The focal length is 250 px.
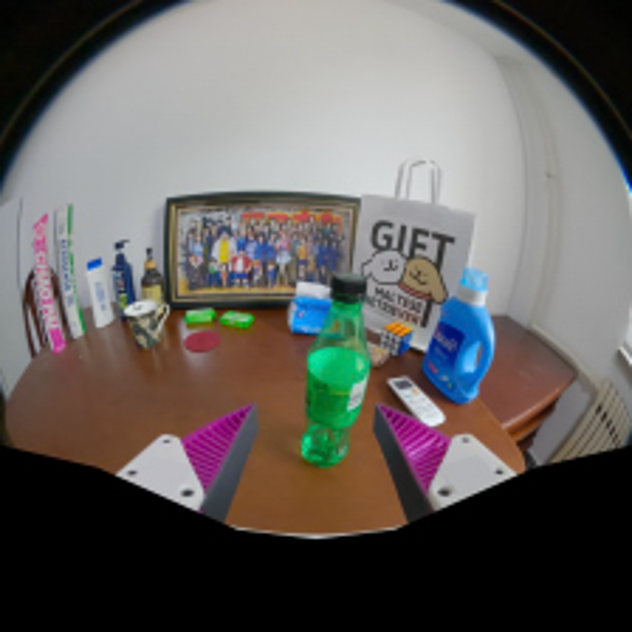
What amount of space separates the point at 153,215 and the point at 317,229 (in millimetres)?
556

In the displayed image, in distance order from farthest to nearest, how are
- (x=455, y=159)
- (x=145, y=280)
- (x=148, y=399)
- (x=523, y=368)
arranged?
(x=455, y=159) → (x=523, y=368) → (x=145, y=280) → (x=148, y=399)

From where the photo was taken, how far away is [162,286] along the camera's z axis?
613mm

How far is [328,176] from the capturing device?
70.7 centimetres

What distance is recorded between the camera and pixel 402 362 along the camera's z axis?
528 millimetres

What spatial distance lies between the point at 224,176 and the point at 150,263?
34.8 centimetres

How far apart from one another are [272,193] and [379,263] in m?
0.364

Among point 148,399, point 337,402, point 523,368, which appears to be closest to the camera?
point 337,402

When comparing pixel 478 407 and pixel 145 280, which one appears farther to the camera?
pixel 145 280

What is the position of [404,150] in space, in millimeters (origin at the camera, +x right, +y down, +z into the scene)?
(318, -591, 700)

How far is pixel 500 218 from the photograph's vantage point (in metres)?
0.866

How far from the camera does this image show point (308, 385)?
23.9cm

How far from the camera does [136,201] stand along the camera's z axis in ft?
1.969

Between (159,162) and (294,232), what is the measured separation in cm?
54.6

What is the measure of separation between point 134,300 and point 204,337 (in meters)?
0.288

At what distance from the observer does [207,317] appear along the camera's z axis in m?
0.635

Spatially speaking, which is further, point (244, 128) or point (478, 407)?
point (244, 128)

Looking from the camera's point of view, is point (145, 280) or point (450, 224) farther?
point (145, 280)

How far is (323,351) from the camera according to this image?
22.3 centimetres

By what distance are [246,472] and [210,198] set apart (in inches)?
27.00

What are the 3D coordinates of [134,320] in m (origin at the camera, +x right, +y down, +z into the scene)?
(-0.412, 0.012, 0.444)

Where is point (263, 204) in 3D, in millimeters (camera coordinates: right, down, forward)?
(-156, -328, 671)

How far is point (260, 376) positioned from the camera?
45.6 centimetres
